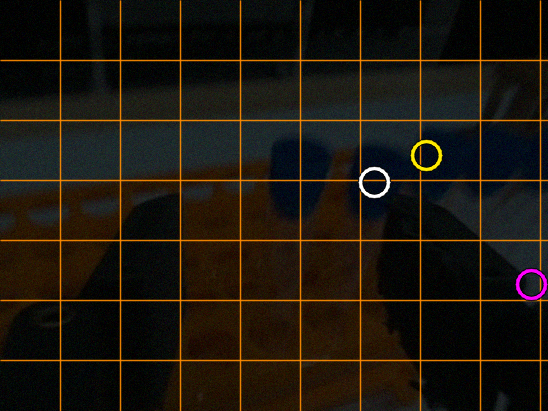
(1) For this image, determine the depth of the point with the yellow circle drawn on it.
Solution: Looks like 14.9 centimetres.
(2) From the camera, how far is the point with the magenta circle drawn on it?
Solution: Estimated at 28.7 centimetres.
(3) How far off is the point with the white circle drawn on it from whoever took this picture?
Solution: Looks like 13.9 centimetres.
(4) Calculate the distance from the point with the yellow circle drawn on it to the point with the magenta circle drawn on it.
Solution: It's about 18.2 centimetres.
